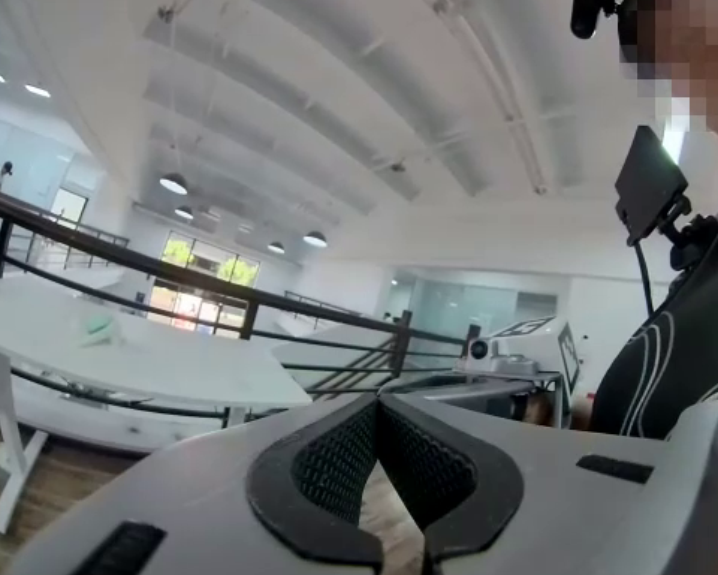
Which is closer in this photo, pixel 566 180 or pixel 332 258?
pixel 566 180

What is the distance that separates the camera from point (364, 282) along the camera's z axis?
5.276 m

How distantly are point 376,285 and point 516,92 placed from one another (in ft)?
13.545

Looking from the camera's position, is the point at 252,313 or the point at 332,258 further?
the point at 332,258

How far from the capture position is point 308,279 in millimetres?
6817

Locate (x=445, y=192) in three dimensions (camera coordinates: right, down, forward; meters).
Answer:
(1.589, -1.773, 3.846)

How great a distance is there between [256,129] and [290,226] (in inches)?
138.37

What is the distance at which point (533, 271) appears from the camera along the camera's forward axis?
8.902 feet

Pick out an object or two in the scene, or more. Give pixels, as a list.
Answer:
- soap [96,327]

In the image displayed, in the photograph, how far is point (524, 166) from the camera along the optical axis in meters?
2.237

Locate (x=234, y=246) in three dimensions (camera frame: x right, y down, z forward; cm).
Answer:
(-387.5, -126.2, 649.9)

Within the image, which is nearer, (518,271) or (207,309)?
(518,271)

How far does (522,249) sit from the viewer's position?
2.870 meters

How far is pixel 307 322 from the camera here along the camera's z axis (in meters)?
6.641

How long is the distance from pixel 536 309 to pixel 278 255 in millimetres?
7090

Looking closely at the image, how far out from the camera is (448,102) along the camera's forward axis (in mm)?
2038

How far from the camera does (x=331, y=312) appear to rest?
1460 millimetres

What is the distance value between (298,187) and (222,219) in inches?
103.35
